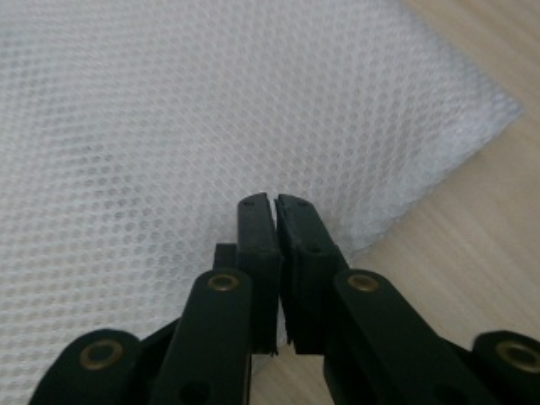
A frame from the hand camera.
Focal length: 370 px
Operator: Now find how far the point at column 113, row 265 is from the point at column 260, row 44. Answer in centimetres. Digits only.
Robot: 8.6
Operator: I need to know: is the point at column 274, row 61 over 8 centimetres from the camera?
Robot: yes
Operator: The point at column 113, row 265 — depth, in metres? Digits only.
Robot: 0.103
